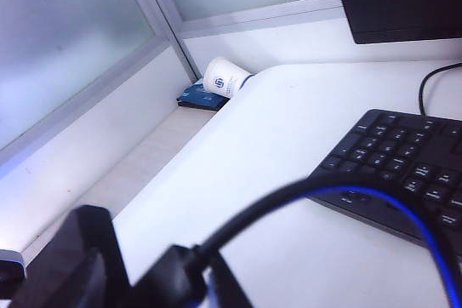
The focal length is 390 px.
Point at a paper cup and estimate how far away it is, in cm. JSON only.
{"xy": [225, 79], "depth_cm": 72.3}
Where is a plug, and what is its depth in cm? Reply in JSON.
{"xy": [177, 271], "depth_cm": 9.5}
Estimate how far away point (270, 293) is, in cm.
33.5
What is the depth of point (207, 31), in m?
0.778
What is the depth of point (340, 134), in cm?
46.1
